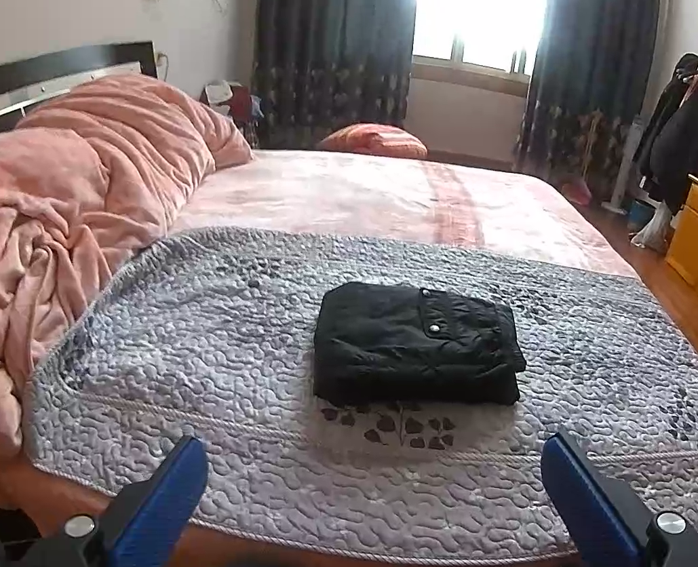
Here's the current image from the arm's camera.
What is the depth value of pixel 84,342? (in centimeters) 62.1
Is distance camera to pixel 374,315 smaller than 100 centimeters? yes
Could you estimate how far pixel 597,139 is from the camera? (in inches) 122.4
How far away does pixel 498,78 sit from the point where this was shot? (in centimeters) 309.8
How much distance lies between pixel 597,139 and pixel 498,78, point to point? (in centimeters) 104.9
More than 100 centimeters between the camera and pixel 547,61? yes
